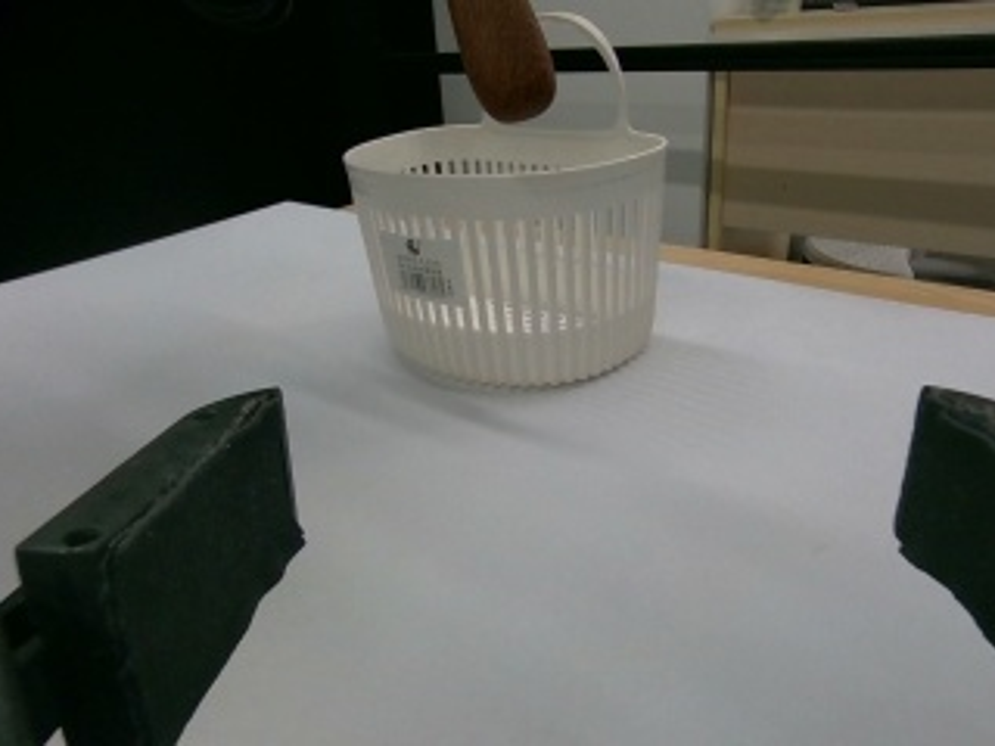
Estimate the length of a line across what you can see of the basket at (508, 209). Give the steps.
True size ≈ 14.2 cm
Edge pixels: (364, 244), (663, 171)
Size in the image = √((663 − 364)² + (244 − 171)²) = 308 px
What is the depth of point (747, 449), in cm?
26.5
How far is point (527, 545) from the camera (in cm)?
22.4
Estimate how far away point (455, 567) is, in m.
0.218
